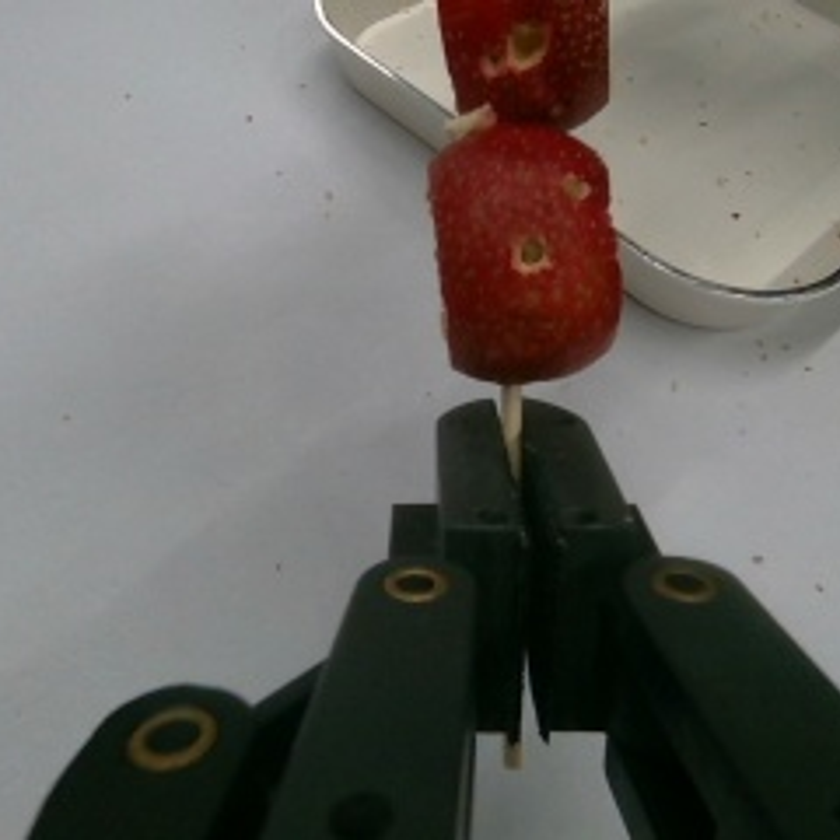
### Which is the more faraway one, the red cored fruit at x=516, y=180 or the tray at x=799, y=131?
The tray, I'd say.

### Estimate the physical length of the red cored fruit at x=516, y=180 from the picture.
Around 2.8 centimeters, longest side.

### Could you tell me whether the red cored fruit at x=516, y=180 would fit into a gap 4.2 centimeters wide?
Yes

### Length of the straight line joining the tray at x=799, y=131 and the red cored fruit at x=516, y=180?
I get 15.7 centimeters.

